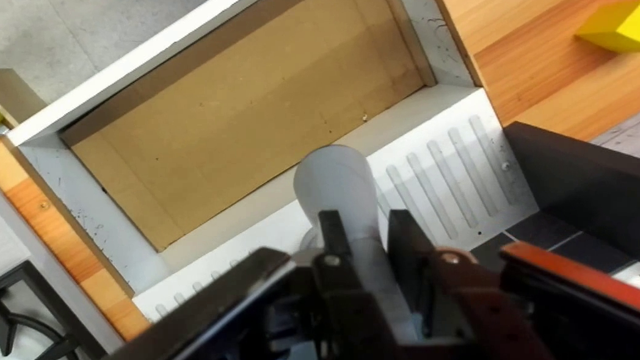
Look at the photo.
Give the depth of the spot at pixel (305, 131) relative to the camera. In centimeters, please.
44.2 centimeters.
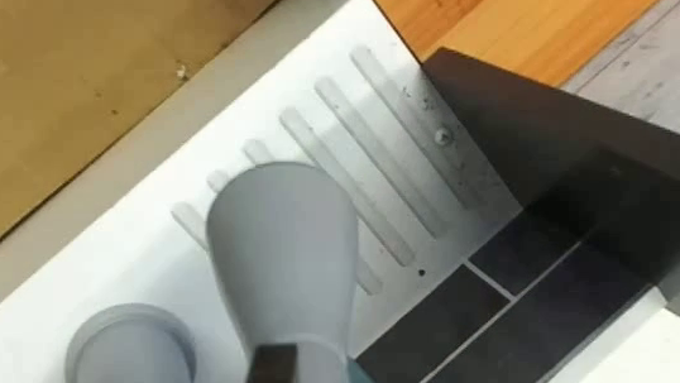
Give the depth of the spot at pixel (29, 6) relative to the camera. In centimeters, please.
42.4 centimeters.
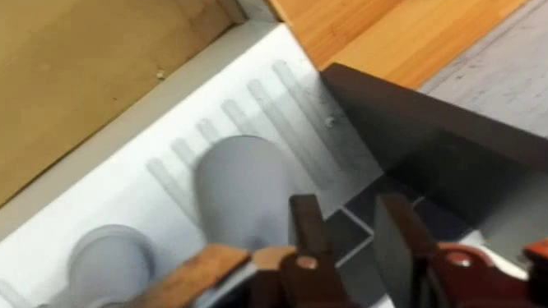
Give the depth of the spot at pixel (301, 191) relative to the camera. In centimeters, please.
35.9 centimeters.
